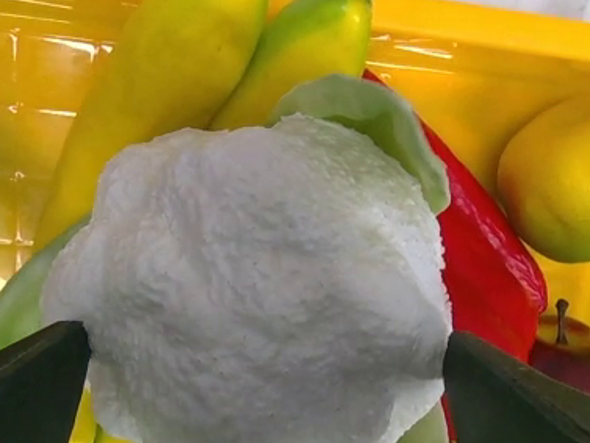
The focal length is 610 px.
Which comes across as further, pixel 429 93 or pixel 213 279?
pixel 429 93

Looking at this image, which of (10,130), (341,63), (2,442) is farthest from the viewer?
(10,130)

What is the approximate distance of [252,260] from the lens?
125mm

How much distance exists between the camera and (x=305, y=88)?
0.490 ft

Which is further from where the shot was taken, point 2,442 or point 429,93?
point 429,93

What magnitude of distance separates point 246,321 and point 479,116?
17.2 cm

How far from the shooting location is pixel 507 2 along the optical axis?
0.839 ft

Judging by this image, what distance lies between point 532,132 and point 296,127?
13.2 centimetres

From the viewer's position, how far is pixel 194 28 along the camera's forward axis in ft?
0.50

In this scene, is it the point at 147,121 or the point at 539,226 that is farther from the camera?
the point at 539,226

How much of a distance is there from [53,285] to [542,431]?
0.356ft

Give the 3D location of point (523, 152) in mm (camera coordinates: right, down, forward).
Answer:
(86, -26, 233)

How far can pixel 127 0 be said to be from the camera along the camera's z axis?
0.584 feet

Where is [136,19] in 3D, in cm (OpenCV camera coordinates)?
(-4.1, -5.2, 16.2)

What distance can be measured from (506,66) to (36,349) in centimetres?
18.6

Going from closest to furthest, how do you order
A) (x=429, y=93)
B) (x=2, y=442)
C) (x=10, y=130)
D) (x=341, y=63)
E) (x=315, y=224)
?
1. (x=2, y=442)
2. (x=315, y=224)
3. (x=341, y=63)
4. (x=10, y=130)
5. (x=429, y=93)

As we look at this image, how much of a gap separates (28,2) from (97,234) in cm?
10.3

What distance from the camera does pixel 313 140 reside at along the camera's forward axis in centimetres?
13.6

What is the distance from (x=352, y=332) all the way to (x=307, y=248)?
0.02m

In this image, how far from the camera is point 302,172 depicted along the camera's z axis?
0.13 m

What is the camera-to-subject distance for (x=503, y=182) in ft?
0.79

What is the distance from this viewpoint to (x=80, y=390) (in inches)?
5.57

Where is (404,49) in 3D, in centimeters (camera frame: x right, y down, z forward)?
(4.0, -6.3, 23.0)
